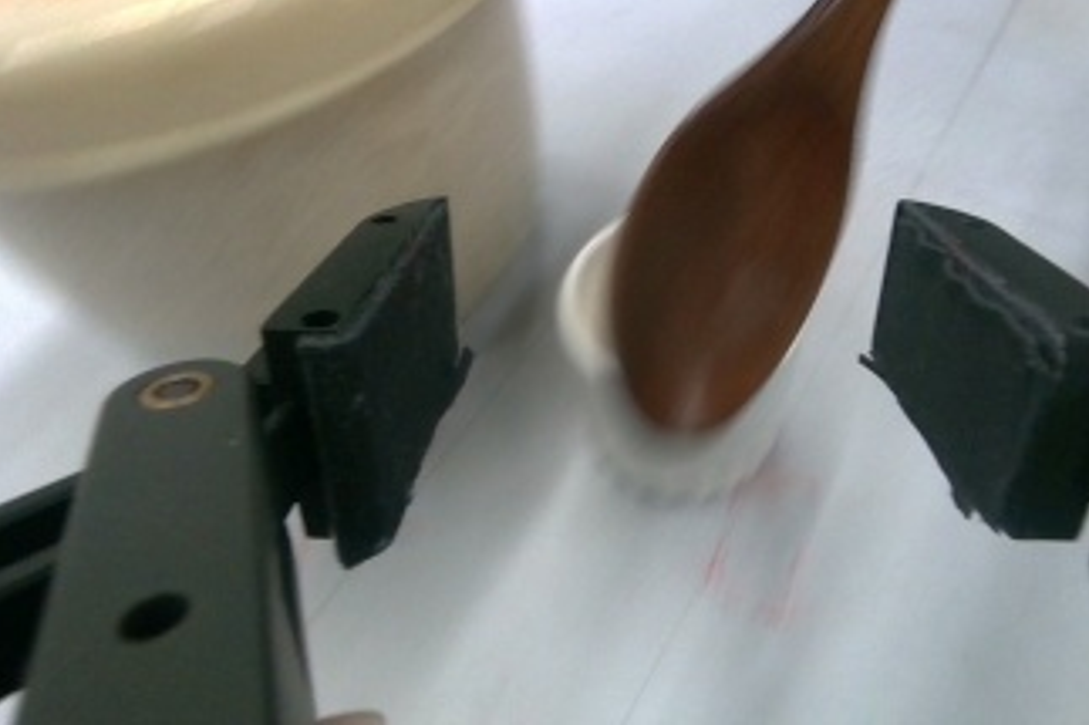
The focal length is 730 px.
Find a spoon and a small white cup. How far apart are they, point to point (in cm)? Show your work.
Spoon: pixel (733, 227), depth ≈ 15.4 cm
Small white cup: pixel (675, 463), depth ≈ 20.3 cm
Gap across the image ≈ 6.0 cm
Depth gap = 20.3 - 15.4 = 4.9 cm
Straight-line distance = √(gap across the image² + depth gap²) = √(6.0² + 4.9²) = 7.7 cm
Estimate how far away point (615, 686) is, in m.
0.201
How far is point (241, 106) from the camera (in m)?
0.141
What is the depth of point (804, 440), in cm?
23.9
